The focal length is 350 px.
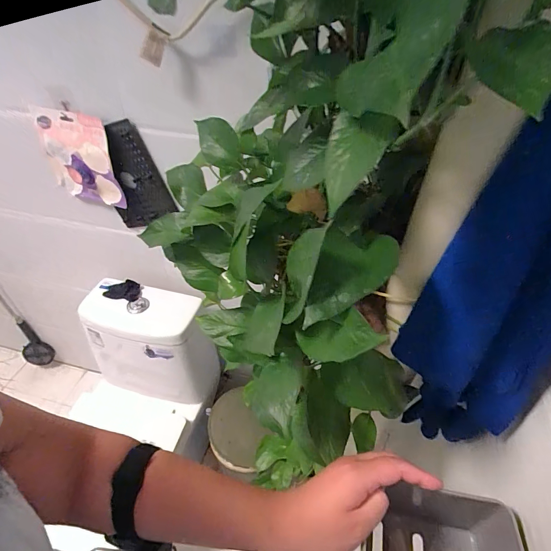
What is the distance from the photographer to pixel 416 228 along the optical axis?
32.9cm

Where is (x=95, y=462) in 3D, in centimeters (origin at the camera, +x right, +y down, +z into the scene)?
(-17.8, 18.5, 34.1)

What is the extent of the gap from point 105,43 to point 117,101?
4.02 inches

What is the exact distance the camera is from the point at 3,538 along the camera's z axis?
0.634ft

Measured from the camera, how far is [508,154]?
0.24 metres

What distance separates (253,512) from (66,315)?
1.33 meters

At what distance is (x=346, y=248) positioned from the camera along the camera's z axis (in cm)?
28.4

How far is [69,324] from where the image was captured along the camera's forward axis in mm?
1402

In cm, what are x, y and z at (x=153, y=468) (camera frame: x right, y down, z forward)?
(-12.4, 19.6, 35.1)

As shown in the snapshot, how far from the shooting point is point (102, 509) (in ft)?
1.10

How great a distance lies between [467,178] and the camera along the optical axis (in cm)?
27.2

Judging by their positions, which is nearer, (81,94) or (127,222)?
(81,94)

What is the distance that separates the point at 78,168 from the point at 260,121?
640 millimetres

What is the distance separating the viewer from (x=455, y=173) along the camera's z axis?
0.909 feet

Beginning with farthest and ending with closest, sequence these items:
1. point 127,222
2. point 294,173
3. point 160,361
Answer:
1. point 160,361
2. point 127,222
3. point 294,173

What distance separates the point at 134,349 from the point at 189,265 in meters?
0.86

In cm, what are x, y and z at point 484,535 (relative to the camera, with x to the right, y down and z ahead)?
(22.7, 28.1, 37.4)

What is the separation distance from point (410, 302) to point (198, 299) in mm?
756

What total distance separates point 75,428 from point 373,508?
0.30 metres

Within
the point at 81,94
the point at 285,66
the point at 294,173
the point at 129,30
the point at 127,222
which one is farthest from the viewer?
the point at 127,222

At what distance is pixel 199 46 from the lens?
65.6 cm

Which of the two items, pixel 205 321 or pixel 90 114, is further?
pixel 90 114

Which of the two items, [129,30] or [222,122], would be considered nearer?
[222,122]
